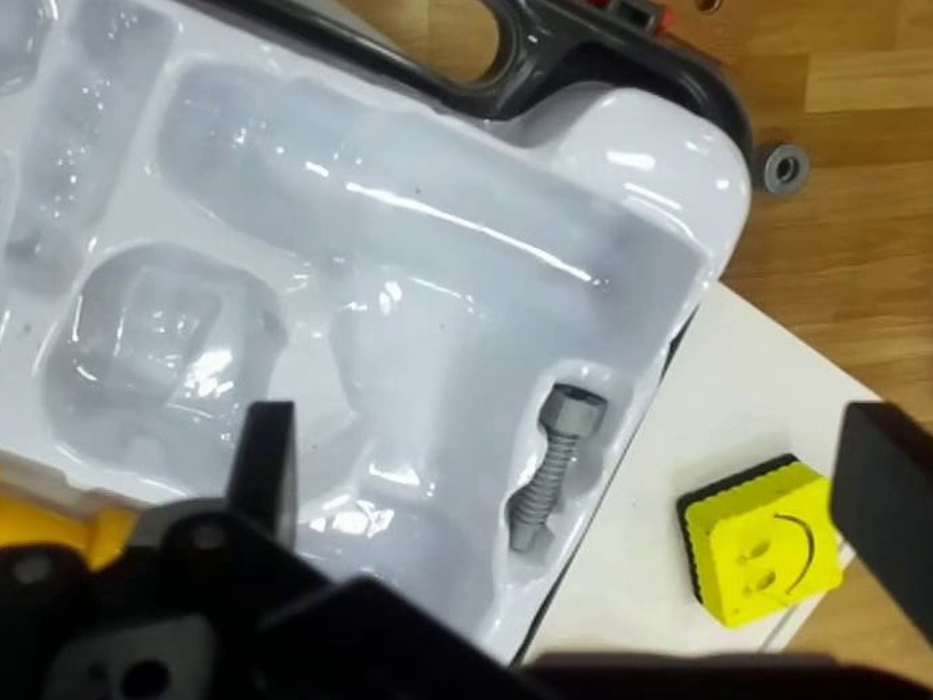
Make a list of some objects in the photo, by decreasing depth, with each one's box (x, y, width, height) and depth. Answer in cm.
1. gray plastic nut: [752, 142, 59, 54], 47.7 cm
2. yellow smiley sponge: [677, 455, 164, 173], 37.3 cm
3. gray plastic screw: [508, 385, 99, 167], 28.9 cm
4. gray plastic nut: [539, 385, 68, 54], 28.9 cm

